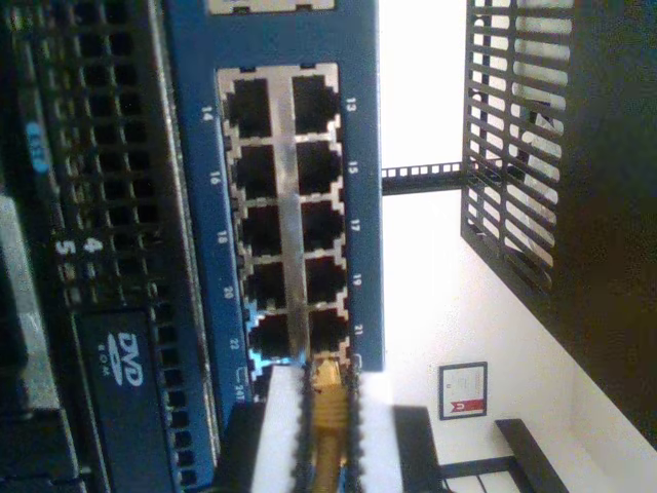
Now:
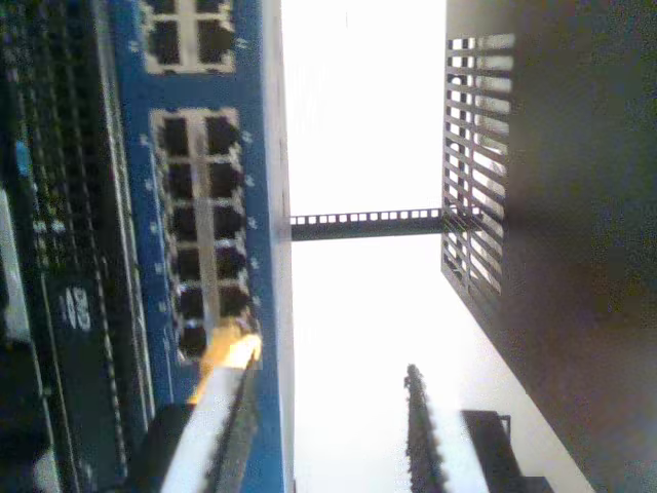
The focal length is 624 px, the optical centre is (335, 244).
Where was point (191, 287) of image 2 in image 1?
[272, 314]
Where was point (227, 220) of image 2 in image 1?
[322, 222]
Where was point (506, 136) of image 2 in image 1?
[564, 85]
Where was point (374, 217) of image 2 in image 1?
hidden
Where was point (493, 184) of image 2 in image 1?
[542, 142]
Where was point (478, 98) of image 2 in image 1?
[518, 40]
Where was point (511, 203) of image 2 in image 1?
[571, 166]
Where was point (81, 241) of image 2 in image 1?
[127, 266]
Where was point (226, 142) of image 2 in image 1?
[323, 113]
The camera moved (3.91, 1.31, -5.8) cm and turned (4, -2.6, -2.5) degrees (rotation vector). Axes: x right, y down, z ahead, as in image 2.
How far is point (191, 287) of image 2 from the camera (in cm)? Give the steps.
In image 1: (272, 314)
Lens distortion: small
Without the rotation = (272, 314) rotated by (-4, 2.6, 2.5) degrees = (296, 356)
Shift in x = 296 - 191 = 105 px
Pixels from centre = 296 - 335 = -39 px
Depth = (focal length * move right - pixels from centre * move ahead) / shift = (624 * 3.91 - (-39) * (-5.8)) / 105 = (2439.84 - 226.2) / 105 = 2213.64 / 105 = 21.1 cm
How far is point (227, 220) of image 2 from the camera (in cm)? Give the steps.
In image 1: (322, 222)
Lens distortion: small
Without the rotation = (322, 222) rotated by (-4, 2.6, 2.5) degrees = (350, 266)
Shift in x = 350 - 227 = 123 px
Pixels from centre = 350 - 335 = 15 px
Depth = (focal length * move right - pixels from centre * move ahead) / shift = (624 * 3.91 - 15 * (-5.8)) / 123 = (2439.84 - (-87)) / 123 = 2526.84 / 123 = 20.5 cm
